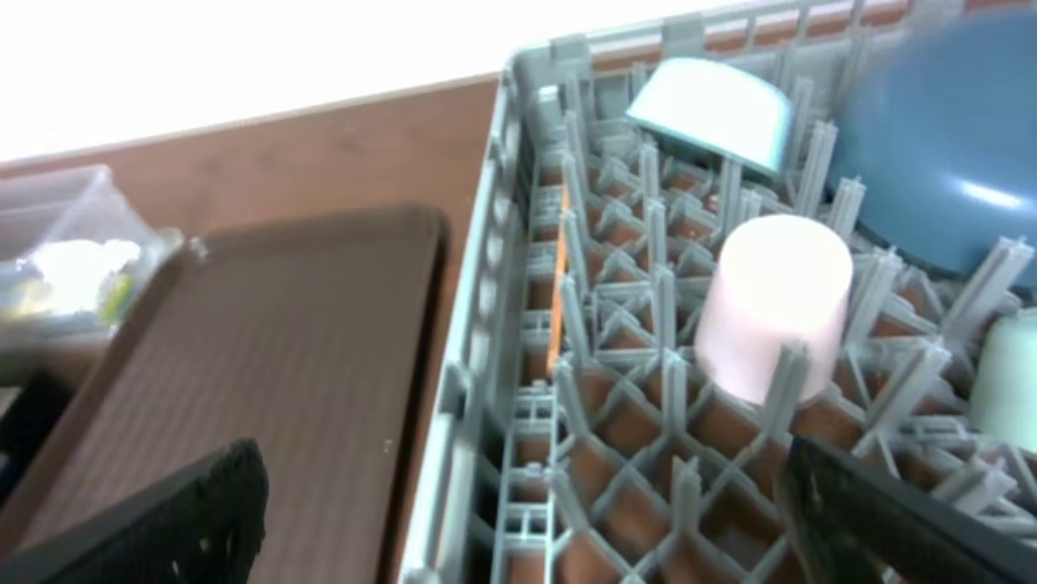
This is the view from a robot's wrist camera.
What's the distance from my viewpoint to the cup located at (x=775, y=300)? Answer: 23.6 centimetres
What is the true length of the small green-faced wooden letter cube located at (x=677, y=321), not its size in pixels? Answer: No small green-faced wooden letter cube in view, so I can't say.
